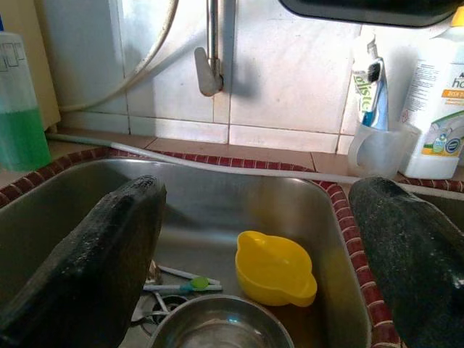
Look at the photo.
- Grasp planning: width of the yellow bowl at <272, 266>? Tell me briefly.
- Somewhere near 102 mm.
